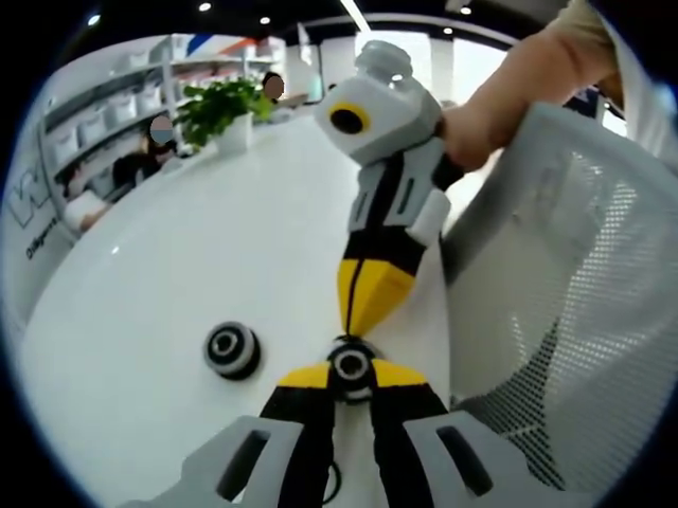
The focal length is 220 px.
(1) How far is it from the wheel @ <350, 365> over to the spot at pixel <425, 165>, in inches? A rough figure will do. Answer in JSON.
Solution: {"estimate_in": 5}
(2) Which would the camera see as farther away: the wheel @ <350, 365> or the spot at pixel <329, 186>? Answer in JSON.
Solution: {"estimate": "spot at pixel <329, 186>"}
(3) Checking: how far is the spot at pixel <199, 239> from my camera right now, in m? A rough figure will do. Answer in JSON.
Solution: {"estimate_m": 0.27}
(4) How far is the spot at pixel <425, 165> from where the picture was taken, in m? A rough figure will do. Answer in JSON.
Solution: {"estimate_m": 0.12}
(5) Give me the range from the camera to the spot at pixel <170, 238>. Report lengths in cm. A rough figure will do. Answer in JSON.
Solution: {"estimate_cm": 28}
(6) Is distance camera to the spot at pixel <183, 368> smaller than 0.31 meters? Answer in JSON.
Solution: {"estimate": true}
